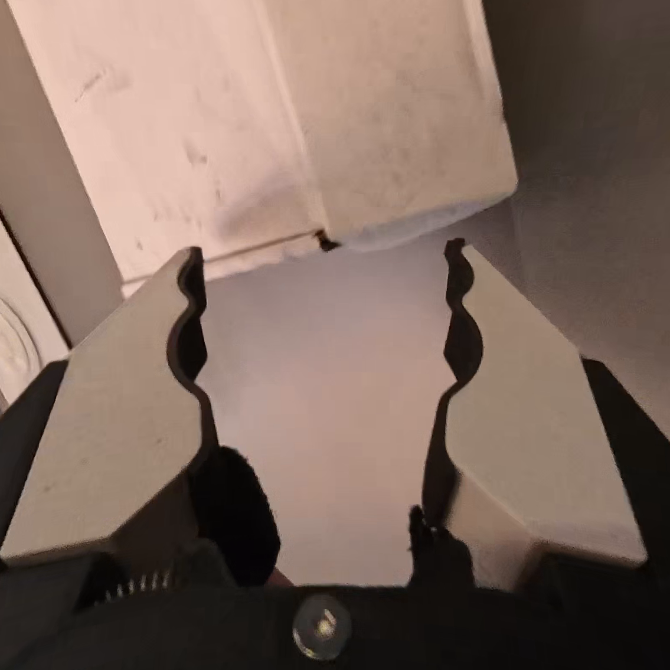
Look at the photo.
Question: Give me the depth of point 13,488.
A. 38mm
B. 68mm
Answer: B

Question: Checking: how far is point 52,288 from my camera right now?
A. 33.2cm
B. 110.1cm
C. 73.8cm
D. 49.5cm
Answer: A

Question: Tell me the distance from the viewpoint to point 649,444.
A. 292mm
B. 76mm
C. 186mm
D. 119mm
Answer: B

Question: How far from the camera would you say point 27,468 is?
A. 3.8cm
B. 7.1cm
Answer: B

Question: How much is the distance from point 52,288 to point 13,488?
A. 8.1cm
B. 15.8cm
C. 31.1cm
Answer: C

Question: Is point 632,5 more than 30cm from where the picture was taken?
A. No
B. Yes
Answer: A

